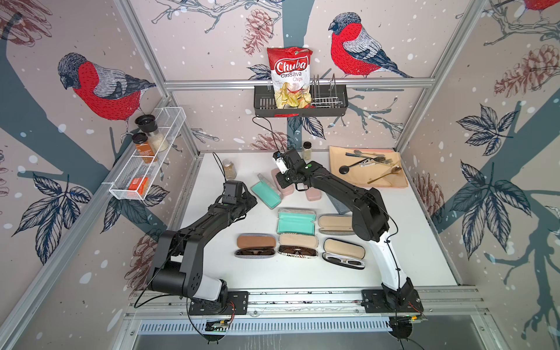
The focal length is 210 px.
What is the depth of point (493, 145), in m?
0.701
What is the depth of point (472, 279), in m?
0.793
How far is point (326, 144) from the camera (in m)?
1.254
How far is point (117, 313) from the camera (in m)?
0.701
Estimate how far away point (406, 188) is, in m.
1.067
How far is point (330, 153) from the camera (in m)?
1.195
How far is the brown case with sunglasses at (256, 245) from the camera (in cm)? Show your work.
Opposite edges: (235, 245), (276, 245)
Physical span ~ 16.9 cm
Span in the image = 276 - 235 = 41 px
Distance = focal length * physical span / span in the image = 210 * 16.9 / 41 = 86.6 cm
